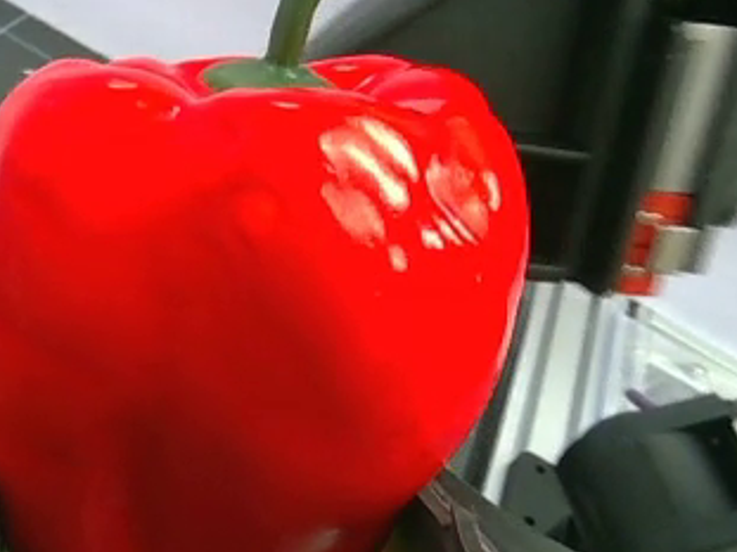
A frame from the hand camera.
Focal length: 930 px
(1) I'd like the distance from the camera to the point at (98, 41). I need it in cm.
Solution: Somewhere near 65.1 cm.
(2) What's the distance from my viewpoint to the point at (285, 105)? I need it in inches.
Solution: Roughly 3.8 in.
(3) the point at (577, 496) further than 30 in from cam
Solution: No
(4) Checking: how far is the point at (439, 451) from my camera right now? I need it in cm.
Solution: It's about 11.4 cm away.
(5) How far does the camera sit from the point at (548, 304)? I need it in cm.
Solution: About 67.3 cm.
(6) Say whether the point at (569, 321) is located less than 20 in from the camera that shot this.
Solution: No
